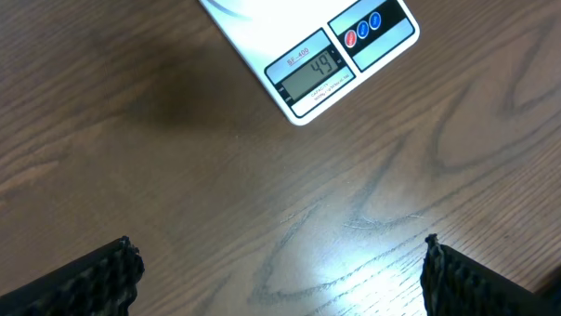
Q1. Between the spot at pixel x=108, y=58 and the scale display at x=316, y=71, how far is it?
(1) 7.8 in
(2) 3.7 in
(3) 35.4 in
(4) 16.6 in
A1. 1

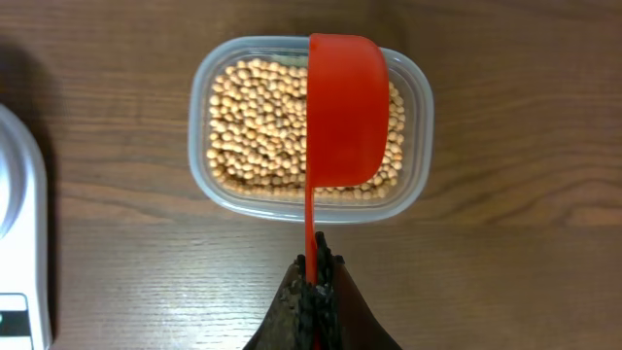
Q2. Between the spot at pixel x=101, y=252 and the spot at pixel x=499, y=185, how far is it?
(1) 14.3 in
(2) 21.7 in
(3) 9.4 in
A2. 1

